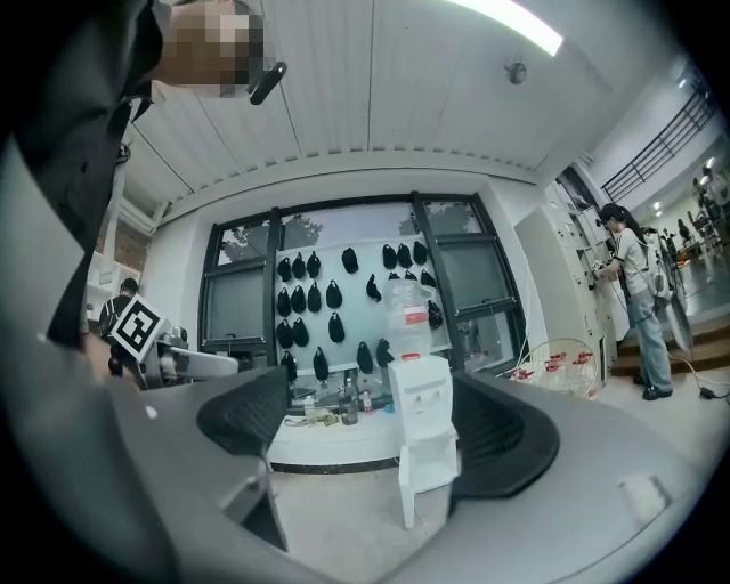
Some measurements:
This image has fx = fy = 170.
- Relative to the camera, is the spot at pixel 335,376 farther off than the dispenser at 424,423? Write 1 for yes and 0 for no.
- 1
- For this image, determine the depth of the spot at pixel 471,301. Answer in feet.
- 5.4 feet.
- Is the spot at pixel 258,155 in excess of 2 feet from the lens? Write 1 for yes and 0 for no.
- 1
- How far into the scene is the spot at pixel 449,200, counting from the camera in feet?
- 6.8 feet.
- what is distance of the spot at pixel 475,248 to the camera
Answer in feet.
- 6.0 feet.
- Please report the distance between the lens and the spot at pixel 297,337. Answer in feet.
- 4.9 feet.
